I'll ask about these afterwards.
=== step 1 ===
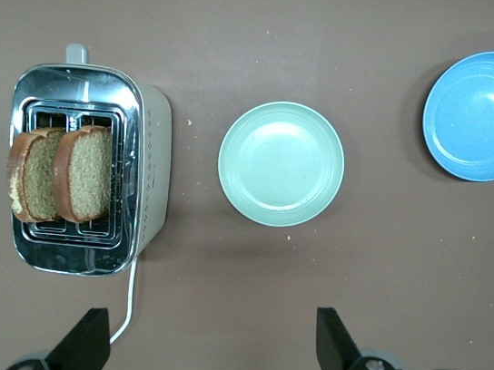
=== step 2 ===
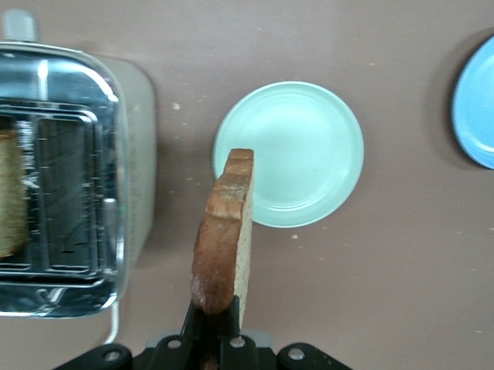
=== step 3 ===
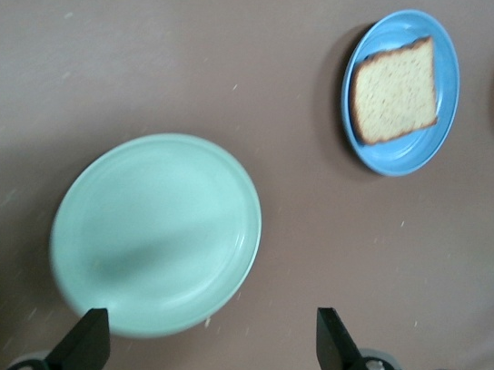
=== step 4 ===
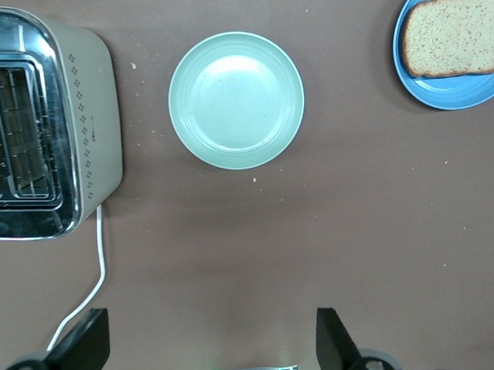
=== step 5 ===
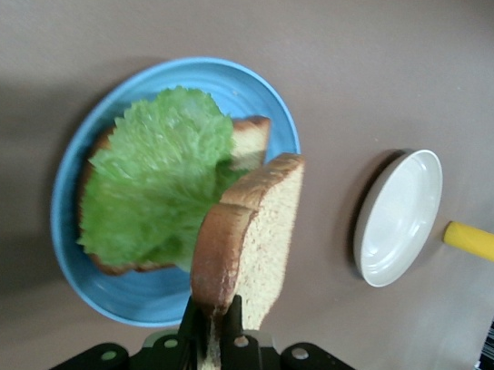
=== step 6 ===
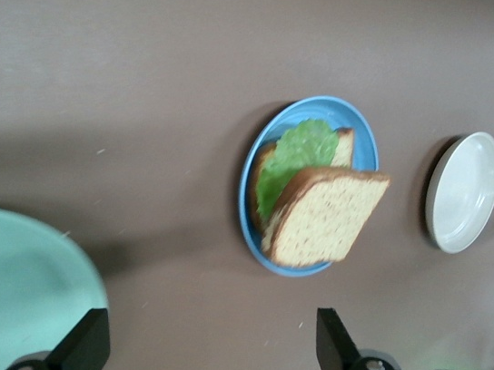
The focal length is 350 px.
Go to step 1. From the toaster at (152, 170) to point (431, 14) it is 48.8 cm.
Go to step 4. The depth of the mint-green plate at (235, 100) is 53.0 cm.
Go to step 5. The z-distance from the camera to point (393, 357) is 72.1 cm.
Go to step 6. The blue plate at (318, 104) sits 38.5 cm from the camera.
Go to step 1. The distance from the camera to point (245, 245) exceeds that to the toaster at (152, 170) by 15.1 cm.
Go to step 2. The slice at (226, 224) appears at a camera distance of 15.2 cm.
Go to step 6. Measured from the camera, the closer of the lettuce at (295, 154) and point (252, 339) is the lettuce at (295, 154).
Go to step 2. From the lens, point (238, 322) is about 13.8 cm away.
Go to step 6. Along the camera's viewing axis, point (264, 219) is 34.5 cm out.
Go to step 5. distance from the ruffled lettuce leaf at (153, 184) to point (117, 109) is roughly 5.0 cm
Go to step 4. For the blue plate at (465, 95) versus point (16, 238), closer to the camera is point (16, 238).
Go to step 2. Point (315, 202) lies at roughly 50.4 cm from the camera.
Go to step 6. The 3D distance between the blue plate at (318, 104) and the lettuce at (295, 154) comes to 7.1 cm.
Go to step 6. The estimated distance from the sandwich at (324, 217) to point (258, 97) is 13.7 cm.
